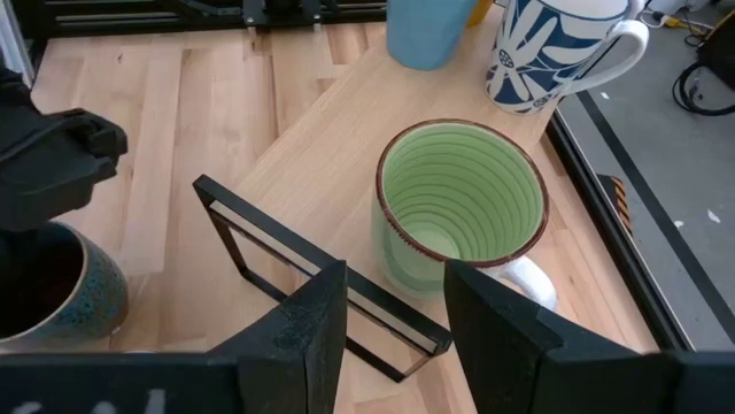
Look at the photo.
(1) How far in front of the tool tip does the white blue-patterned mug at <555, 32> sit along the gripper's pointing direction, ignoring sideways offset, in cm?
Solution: 21.3 centimetres.
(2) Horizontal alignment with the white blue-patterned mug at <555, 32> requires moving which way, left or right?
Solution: Right.
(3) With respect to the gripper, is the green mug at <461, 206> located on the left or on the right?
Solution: Right.
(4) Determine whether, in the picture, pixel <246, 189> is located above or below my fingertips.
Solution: Above.
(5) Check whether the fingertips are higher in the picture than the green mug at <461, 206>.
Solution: No.
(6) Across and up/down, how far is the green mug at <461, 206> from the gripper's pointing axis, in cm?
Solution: 5.3 centimetres right; 2.9 centimetres down.
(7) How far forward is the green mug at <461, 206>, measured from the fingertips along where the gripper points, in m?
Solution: 0.134 metres.
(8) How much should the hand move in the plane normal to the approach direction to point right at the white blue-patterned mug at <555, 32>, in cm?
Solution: 13.4 centimetres right; 8.2 centimetres up.
